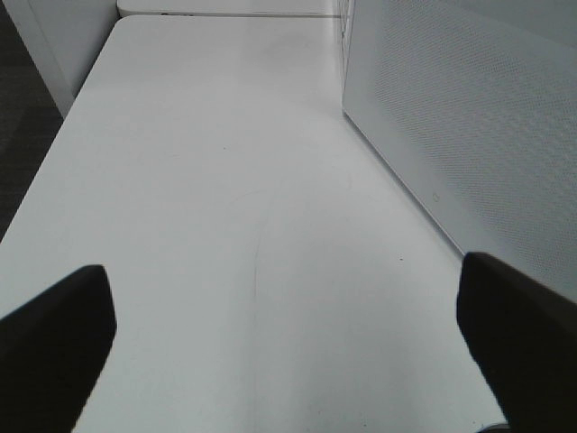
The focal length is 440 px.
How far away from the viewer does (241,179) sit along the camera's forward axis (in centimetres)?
49.4

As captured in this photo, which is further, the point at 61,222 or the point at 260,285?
the point at 61,222

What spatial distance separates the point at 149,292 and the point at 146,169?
0.516ft

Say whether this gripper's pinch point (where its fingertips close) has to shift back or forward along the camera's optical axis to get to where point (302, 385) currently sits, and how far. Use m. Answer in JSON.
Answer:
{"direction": "forward", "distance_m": 0.233}

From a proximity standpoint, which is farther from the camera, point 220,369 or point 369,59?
point 369,59

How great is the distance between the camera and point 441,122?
380 mm

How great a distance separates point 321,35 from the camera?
677 millimetres

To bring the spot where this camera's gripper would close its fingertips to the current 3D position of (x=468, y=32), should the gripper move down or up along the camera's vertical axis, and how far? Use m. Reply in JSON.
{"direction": "up", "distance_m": 0.149}

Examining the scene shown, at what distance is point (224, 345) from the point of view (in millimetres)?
374

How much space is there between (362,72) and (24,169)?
1.39 metres

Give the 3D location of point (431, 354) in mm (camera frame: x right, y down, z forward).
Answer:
(119, 130, 369)

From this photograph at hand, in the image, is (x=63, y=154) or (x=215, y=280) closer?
(x=215, y=280)

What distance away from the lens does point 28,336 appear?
85 millimetres

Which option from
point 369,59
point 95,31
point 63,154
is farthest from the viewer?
point 95,31

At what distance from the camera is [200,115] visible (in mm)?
563

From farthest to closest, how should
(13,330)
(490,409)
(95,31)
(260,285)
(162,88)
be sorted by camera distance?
(95,31) > (162,88) > (260,285) > (490,409) > (13,330)

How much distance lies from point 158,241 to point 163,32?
387 mm

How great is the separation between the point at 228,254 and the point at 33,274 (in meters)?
0.18

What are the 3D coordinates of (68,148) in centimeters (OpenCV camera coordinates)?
(-25.7, -5.7, 52.6)

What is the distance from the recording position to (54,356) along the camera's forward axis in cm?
9.4

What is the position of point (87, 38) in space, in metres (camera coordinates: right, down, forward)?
(-0.277, -0.220, 0.624)

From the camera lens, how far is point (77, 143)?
532 mm

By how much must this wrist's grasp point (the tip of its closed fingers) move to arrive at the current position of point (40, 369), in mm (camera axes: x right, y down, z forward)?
(-49, 2, -32)

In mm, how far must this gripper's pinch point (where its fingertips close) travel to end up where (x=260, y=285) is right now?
294

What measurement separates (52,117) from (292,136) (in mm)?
1434

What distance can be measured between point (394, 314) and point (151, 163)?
31.0 cm

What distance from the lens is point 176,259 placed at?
42.8cm
